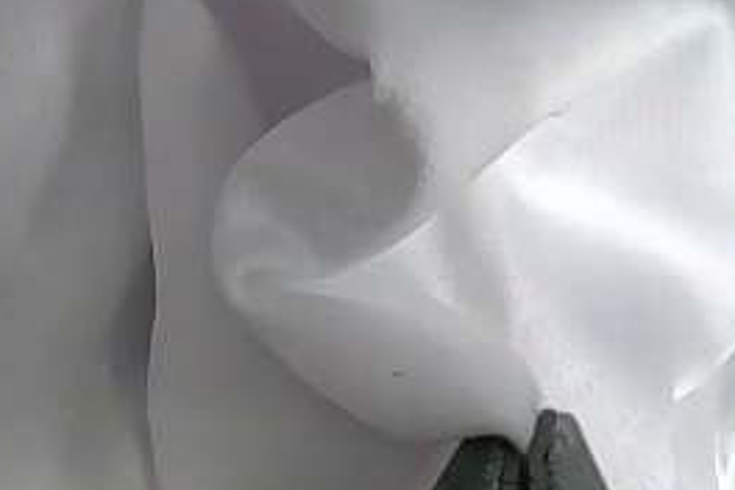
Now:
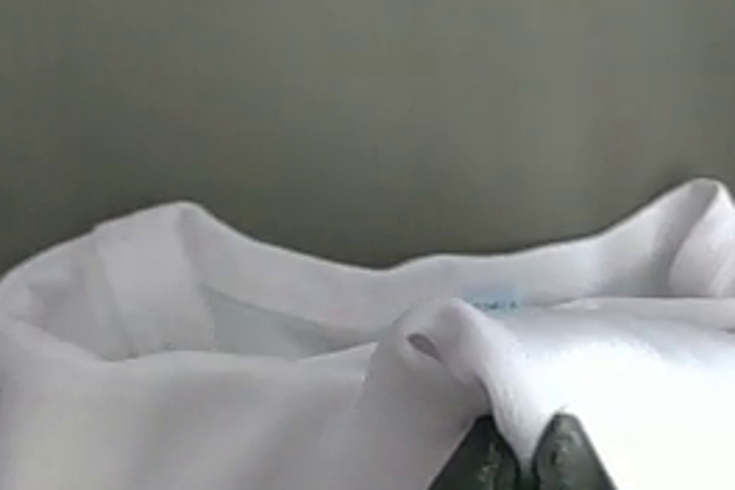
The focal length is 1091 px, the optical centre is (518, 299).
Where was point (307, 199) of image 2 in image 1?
out of view
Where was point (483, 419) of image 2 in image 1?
moved
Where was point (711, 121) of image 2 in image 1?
out of view
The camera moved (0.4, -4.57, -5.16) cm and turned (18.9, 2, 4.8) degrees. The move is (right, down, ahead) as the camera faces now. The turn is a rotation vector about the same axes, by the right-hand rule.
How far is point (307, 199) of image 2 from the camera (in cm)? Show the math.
Same point in image 1: out of view, so can't triangulate
Depth ≈ 21.8 cm
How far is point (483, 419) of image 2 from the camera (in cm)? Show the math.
Same point in image 1: it moved, so can't triangulate
Depth ≈ 14.0 cm
